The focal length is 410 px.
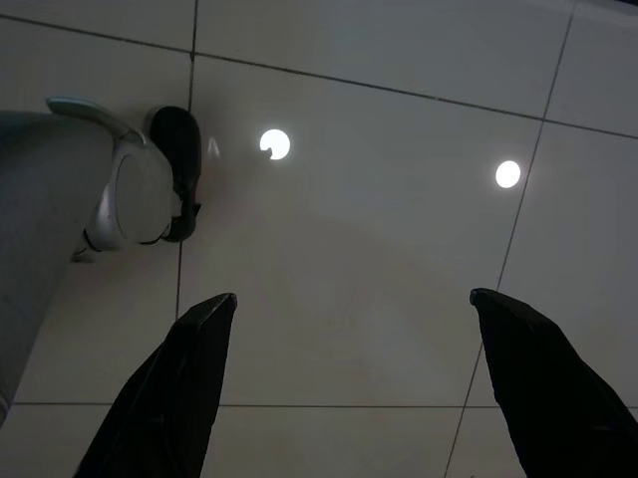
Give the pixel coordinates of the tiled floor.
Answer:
(379, 250)

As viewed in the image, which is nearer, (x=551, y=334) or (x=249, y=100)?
(x=551, y=334)

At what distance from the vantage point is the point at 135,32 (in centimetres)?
55.2

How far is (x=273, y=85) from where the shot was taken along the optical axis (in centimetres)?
59.5

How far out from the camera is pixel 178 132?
0.532 meters

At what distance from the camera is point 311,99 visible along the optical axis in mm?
610

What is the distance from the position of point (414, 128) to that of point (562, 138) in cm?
27.4

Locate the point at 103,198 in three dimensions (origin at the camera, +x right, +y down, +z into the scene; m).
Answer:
(-0.133, -0.022, 0.250)

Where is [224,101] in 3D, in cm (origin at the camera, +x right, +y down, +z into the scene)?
(-13.6, -19.5, 59.2)

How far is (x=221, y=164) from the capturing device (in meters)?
0.617

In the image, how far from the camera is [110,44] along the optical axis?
55.4 cm

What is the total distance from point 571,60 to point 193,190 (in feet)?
2.109

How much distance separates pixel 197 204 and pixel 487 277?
537 mm

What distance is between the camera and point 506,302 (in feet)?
0.316

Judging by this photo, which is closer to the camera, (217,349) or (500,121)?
(217,349)

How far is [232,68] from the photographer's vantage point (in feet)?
1.906

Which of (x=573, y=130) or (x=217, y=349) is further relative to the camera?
(x=573, y=130)

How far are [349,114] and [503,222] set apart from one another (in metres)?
0.347
